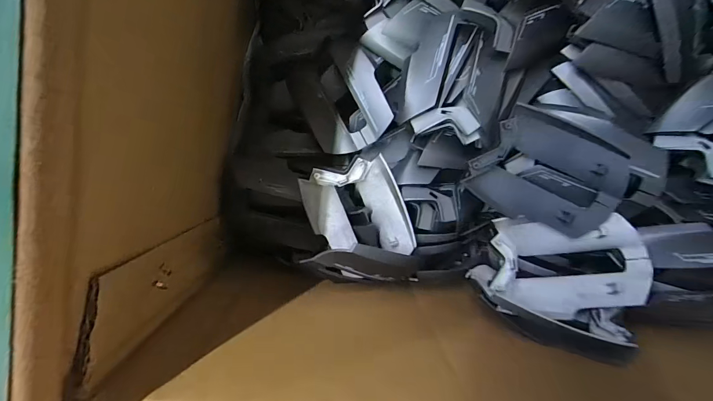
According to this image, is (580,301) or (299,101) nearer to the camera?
(580,301)

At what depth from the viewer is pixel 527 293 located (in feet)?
0.666

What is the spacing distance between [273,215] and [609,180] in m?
0.202

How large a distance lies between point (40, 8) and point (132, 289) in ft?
0.346

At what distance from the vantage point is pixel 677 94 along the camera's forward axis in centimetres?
19.4

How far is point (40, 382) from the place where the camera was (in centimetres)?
8.7

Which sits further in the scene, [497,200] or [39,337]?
[497,200]

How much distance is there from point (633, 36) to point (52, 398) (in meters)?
0.288

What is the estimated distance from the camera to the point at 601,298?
0.185m

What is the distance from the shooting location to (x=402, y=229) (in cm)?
22.2

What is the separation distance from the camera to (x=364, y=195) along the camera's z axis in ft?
0.738

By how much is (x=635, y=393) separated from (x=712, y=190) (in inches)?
4.61

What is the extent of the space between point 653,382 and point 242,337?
0.633 feet

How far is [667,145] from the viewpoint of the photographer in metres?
0.193

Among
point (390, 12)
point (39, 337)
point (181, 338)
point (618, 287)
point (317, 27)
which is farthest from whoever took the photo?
point (317, 27)

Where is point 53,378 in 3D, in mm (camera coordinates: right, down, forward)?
(-81, 47, 91)

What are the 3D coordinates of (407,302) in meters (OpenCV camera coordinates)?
(0.034, 0.067, 0.224)

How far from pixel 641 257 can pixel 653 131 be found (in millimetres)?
76

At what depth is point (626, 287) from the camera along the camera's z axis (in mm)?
178

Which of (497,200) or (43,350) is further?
(497,200)

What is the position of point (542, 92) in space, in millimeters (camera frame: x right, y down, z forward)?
(116, -67, 212)

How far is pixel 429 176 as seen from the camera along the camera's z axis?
21.6 centimetres

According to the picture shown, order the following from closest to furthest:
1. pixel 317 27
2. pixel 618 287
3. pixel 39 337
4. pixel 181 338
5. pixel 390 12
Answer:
pixel 39 337
pixel 181 338
pixel 618 287
pixel 390 12
pixel 317 27
